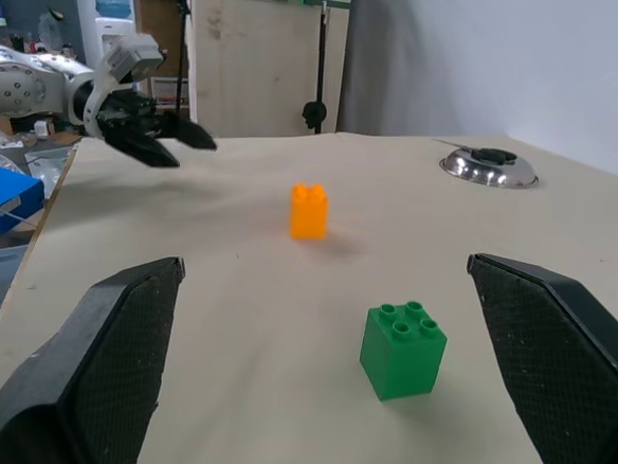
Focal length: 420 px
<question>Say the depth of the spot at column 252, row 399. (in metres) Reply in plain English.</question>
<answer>Close to 0.210 m.</answer>
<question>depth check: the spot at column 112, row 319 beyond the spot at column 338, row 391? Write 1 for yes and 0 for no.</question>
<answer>0</answer>
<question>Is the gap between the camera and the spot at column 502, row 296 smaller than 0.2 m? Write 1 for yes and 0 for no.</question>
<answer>1</answer>
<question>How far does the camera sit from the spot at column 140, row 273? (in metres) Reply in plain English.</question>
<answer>0.082 m.</answer>
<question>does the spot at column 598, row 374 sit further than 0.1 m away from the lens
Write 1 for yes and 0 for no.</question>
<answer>0</answer>
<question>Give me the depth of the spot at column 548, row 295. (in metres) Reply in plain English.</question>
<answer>0.073 m.</answer>
